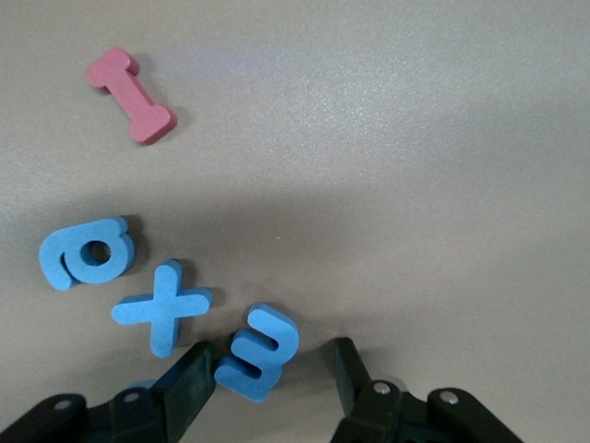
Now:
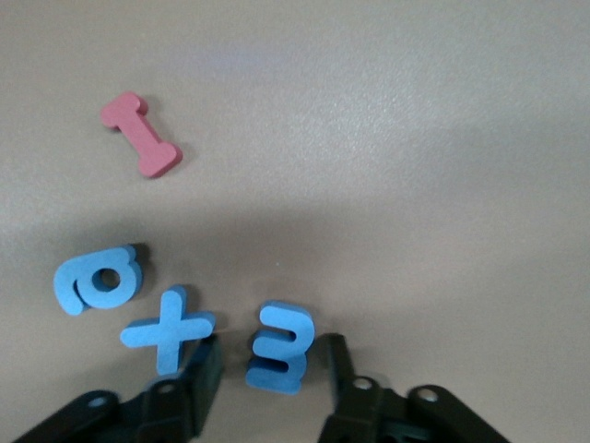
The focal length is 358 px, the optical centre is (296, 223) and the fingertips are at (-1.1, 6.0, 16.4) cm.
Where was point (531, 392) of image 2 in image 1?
[535, 389]
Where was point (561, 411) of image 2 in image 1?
[566, 408]
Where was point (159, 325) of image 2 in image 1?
[152, 301]
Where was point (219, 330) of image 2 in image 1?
[216, 308]
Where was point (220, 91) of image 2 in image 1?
[217, 50]
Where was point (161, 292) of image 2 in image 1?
[155, 266]
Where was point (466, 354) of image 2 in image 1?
[470, 350]
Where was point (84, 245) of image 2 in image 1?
[71, 217]
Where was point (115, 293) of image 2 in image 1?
[106, 268]
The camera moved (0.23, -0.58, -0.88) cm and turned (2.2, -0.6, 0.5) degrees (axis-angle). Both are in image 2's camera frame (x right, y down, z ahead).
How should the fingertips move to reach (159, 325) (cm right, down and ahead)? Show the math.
Same point in image 1: (152, 301)
Lens distortion: small
Corrected for the turn = (152, 301) rotated by (-2.2, 0.6, -0.5) degrees = (156, 316)
Parallax in y = 316 − 325 = -9 px, too small to triangulate
Depth ≈ 14.7 cm
Right of the camera = (x − centre x) × depth / focal length = (159 − 296) × 14.7 / 358 = -5.6 cm
Down from the camera = (y − centre y) × depth / focal length = (325 − 223) × 14.7 / 358 = 4.2 cm
From the fingertips = (right, down, depth) − fingertips = (-5.6, 4.2, 14.7) − (-1.1, 6.0, 16.4) = (-4.5, -1.8, -1.7) cm
Would closing now pinch that exact spot? no
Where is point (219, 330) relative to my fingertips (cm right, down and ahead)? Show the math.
Same point in image 1: (216, 308)
Lens distortion: small
Corrected for the turn = (216, 308) rotated by (-2.2, 0.6, -0.5) degrees = (220, 323)
Parallax in y = 323 − 330 = -7 px, too small to triangulate
Depth ≈ 15.5 cm
Right of the camera = (x − centre x) × depth / focal length = (219 − 296) × 15.5 / 358 = -3.3 cm
Down from the camera = (y − centre y) × depth / focal length = (330 − 223) × 15.5 / 358 = 4.6 cm
From the fingertips = (right, down, depth) − fingertips = (-3.3, 4.6, 15.5) − (-1.1, 6.0, 16.4) = (-2.2, -1.4, -0.9) cm
Would closing now pinch that exact spot? maybe
